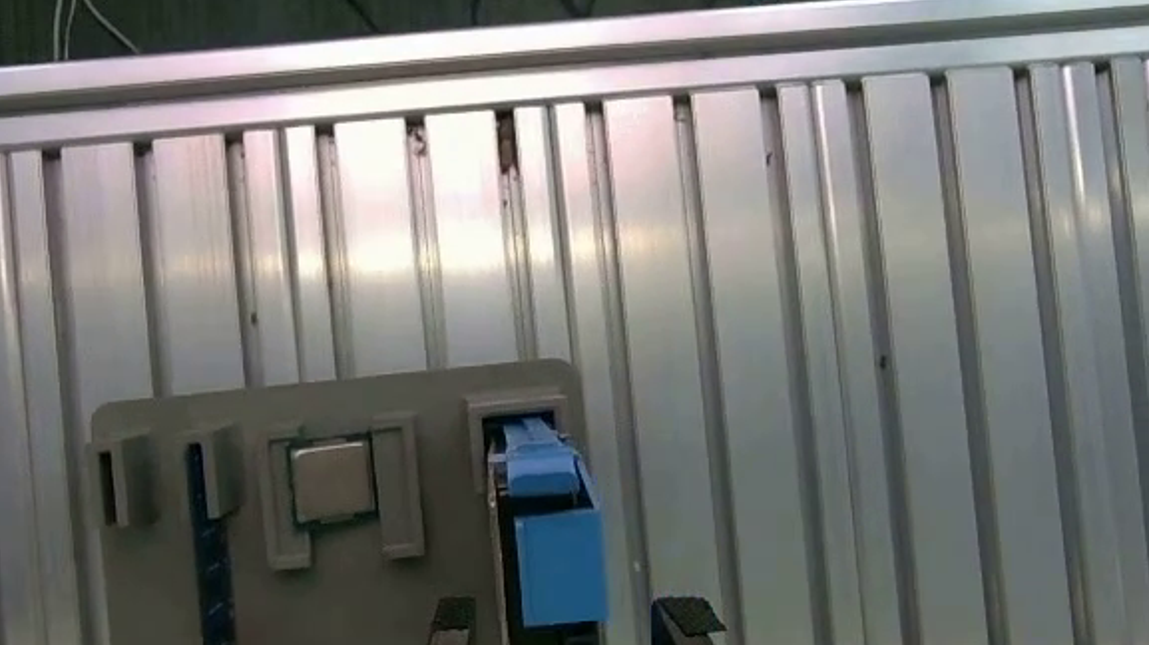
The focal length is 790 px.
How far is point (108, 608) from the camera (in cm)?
33.1
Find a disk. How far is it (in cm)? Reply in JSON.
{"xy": [552, 538], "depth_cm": 18.7}
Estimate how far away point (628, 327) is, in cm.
35.1
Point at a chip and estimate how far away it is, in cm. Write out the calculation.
Position in the image: (333, 482)
Opposite edges: (328, 440), (337, 521)
Apparent size = sqrt((337 - 328)^2 + (521 - 440)^2) = 81 px
Physical size: about 3.4 cm
Depth = focal length * physical size / apparent size = 790 * 3.4 / 81 = 33.2 cm
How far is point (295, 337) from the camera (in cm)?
34.7
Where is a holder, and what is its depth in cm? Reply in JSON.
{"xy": [154, 620], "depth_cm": 33.0}
